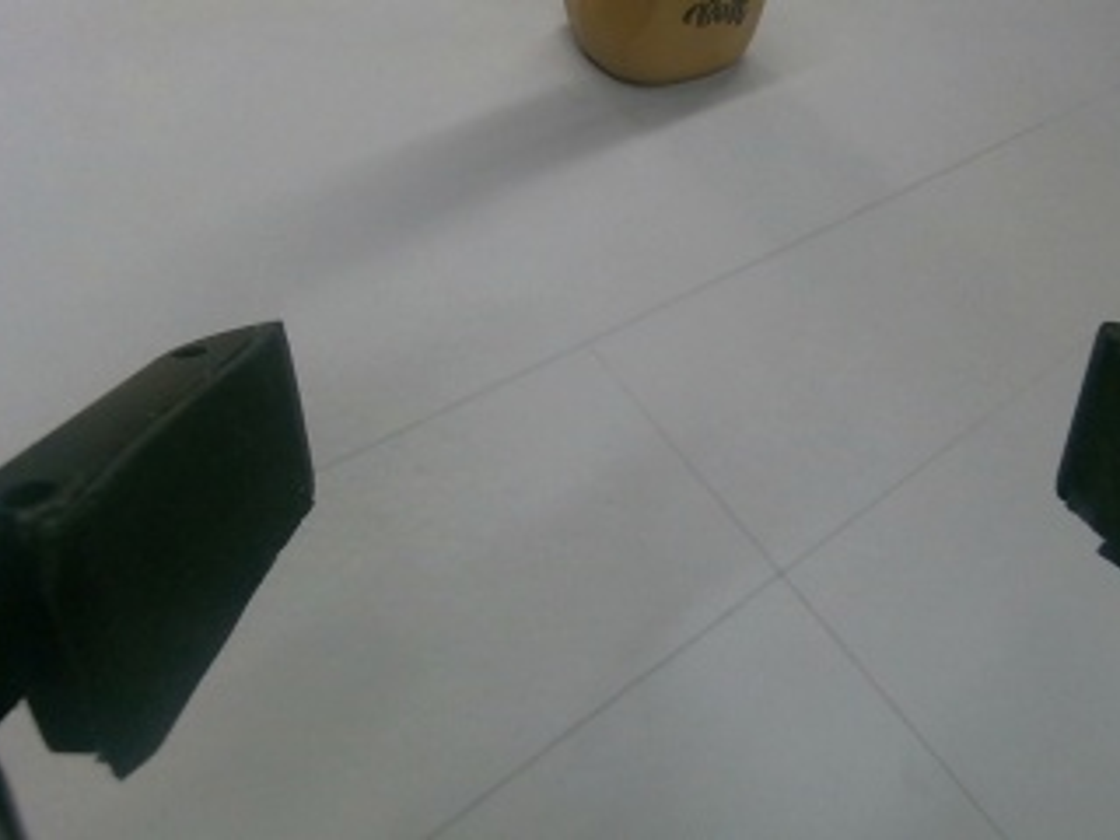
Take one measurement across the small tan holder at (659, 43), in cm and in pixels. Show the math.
True size ≈ 7.1 cm
Opposite edges: (579, 42), (747, 42)
Size in pixels = 747 - 579 = 168 px
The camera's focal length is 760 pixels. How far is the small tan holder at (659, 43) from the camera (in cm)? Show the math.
Distance = focal length · true size / size in pixels = 760 · 7.1 / 168 = 32.1 cm
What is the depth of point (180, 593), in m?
0.066
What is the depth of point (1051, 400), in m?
0.260
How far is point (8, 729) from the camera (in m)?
0.157
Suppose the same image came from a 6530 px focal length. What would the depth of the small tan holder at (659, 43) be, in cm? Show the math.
Distance = focal length · true size / size in pixels = 6530 · 7.1 / 168 = 276.0 cm
